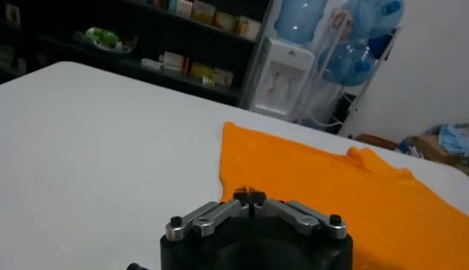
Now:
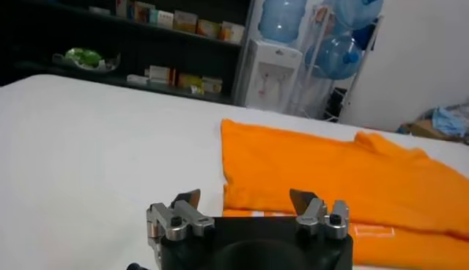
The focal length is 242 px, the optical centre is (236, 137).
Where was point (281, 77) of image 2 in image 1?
[292, 77]
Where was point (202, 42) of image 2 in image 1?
[218, 34]
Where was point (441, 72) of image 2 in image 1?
[454, 89]
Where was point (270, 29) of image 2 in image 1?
[286, 29]
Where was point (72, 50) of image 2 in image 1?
[92, 29]
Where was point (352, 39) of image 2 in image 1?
[367, 48]
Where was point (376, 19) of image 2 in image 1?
[393, 30]
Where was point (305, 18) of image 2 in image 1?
[322, 21]
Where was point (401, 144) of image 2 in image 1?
[391, 163]
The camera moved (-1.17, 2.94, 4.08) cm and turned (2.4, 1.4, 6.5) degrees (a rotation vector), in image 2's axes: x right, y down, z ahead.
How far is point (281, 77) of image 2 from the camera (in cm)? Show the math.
In image 1: (292, 77)
Lens distortion: small
Corrected for the turn = (292, 77) rotated by (-2.4, -1.4, -6.5) degrees = (279, 82)
Disparity in y = 82 - 77 = 5 px, too small to triangulate
Estimated depth ≈ 155.0 cm
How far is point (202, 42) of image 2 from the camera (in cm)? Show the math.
In image 1: (218, 34)
Lens distortion: small
Corrected for the turn = (218, 34) rotated by (-2.4, -1.4, -6.5) degrees = (202, 48)
Disparity in y = 48 - 42 = 6 px, too small to triangulate
Estimated depth ≈ 171.5 cm
